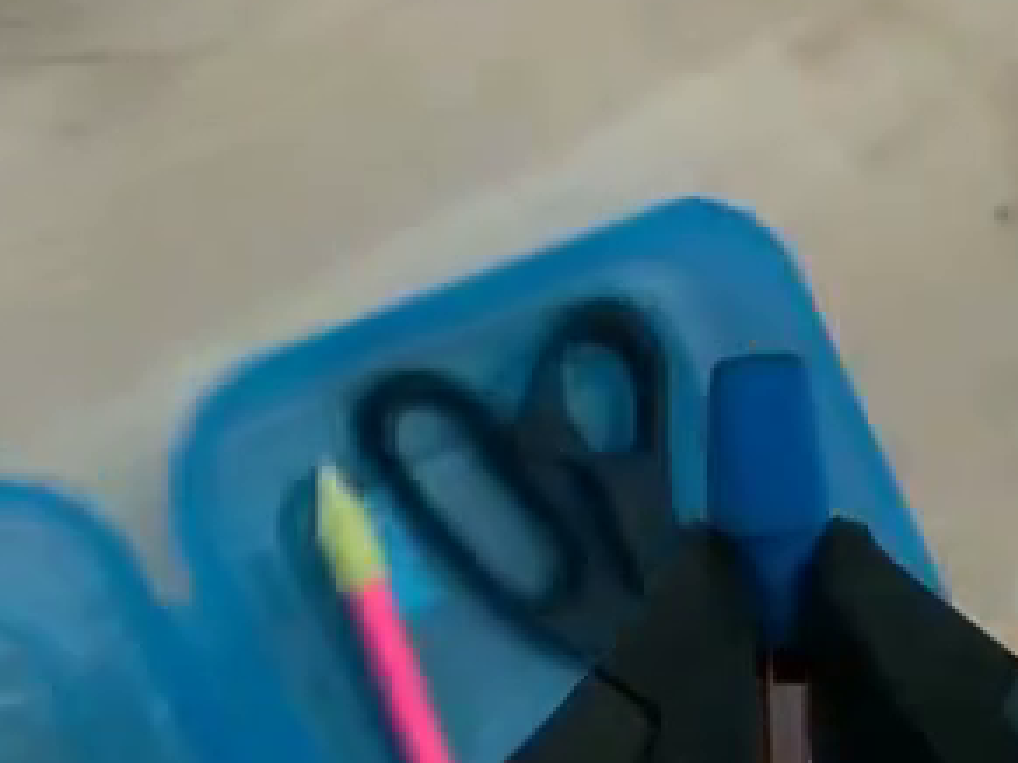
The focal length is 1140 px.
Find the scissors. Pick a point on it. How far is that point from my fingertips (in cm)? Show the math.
Where the fingertips would meet: at (757, 566), depth: about 11.0 cm
Scissors: at (592, 495), depth: about 25.7 cm
Ahead = object depth - fingertip depth = 25.7 - 11.0 = 14.7 cm
Right of the fingertips: about -2.4 cm
Down from the fingertips: about 1.0 cm
Total distance = sqrt(ahead^2 + right^2 + down^2) = sqrt(14.7^2 + (-2.4)^2 + 1.0^2) = 14.9 cm
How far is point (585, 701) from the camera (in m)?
0.072
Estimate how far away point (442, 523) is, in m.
0.240
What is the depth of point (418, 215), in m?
0.255
